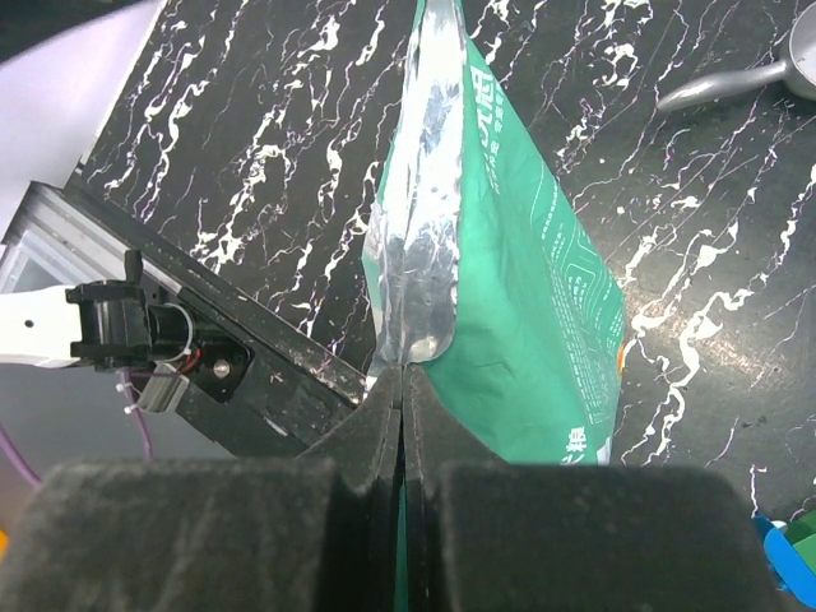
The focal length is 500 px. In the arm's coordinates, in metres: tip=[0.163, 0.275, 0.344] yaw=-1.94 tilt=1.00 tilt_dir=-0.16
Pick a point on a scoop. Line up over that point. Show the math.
Scoop: at (794, 69)
Spot straight below the gripper: (517, 368)
Error right in the image ≈ 0.217 m
Error up in the image ≈ 0.228 m
Image right, in the arm's axes = (cos(yaw), sin(yaw)) = (cos(-1.94), sin(-1.94)) = (-0.361, -0.933)
Image up, in the arm's axes = (-sin(yaw), cos(yaw)) = (0.933, -0.361)
Move = error right × image right + error up × image up = 0.217 × (-0.361, -0.933) + 0.228 × (0.933, -0.361) = (0.134, -0.285) m
Target = tip + move = (0.163, 0.275) + (0.134, -0.285) = (0.297, -0.010) m
Length of the move = √(0.134² + (-0.285)²) = 0.315 m
Lined up before the move (within 0.02 m)? 0.315 ≥ 0.02, so no
